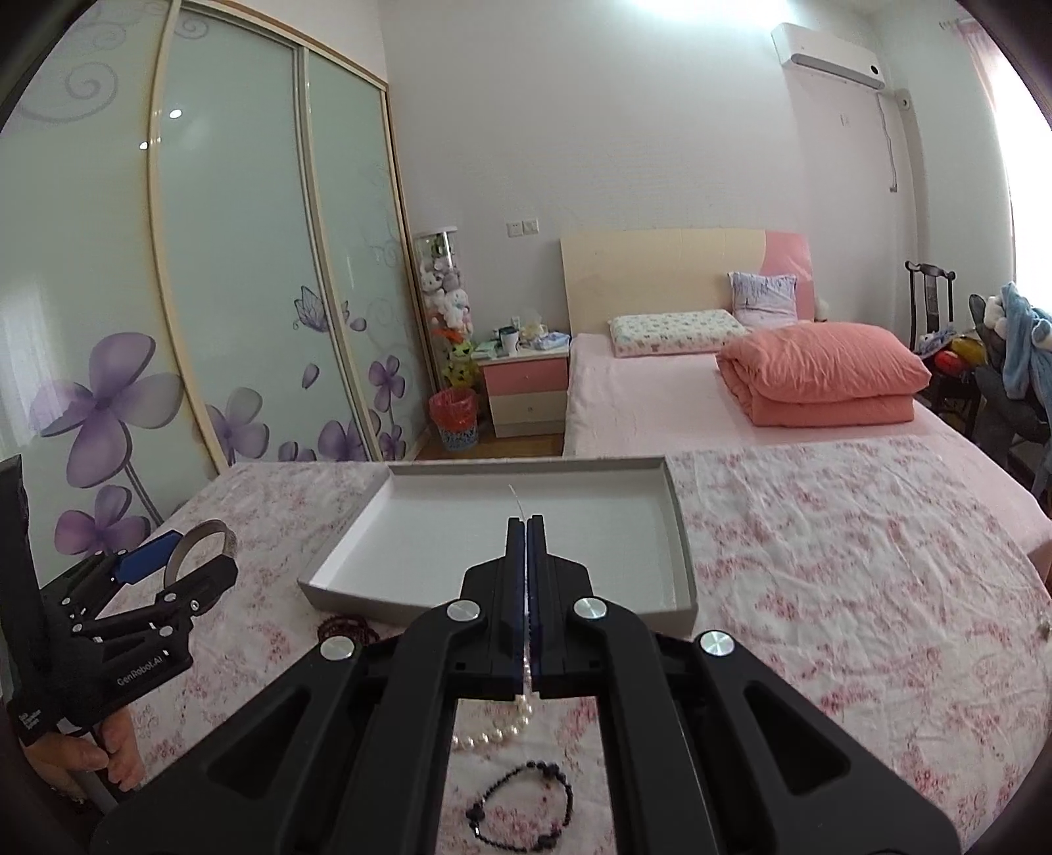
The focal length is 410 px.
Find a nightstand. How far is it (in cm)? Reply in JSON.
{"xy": [527, 384], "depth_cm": 209.0}
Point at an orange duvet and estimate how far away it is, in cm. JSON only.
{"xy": [801, 375], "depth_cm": 97.0}
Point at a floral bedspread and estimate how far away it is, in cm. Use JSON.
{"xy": [860, 574], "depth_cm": 24.3}
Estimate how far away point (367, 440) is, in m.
1.750
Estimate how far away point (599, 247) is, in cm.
202.0
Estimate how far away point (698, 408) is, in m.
1.264
